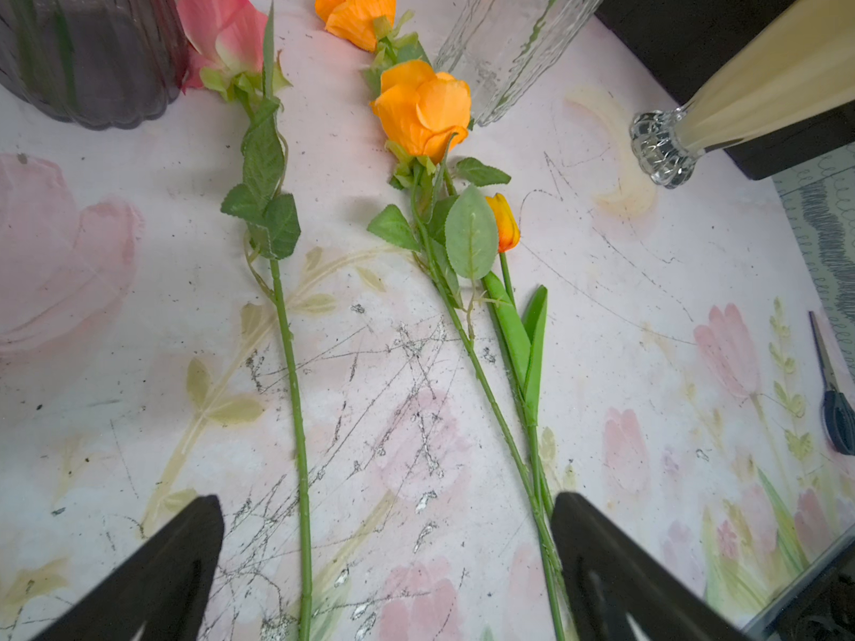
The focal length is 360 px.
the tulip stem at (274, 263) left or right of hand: Left.
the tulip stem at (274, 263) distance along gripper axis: 0.155 m.
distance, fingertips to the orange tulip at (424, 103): 0.234 m.
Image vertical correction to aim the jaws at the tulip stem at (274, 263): Up.
